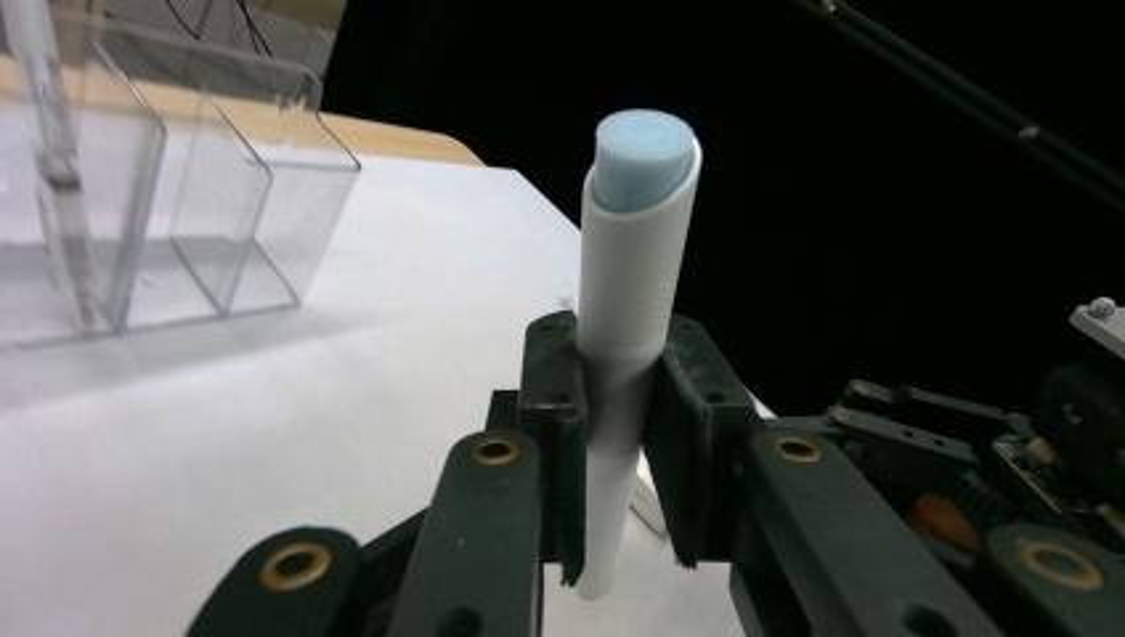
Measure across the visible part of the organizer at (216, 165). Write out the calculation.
Actual span ≈ 11.6 cm
Edges: (180, 38), (180, 322)
Span in the image = 322 - 38 = 284 px
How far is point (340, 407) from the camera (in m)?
0.264
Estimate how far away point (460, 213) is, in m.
0.480
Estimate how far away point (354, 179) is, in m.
0.258
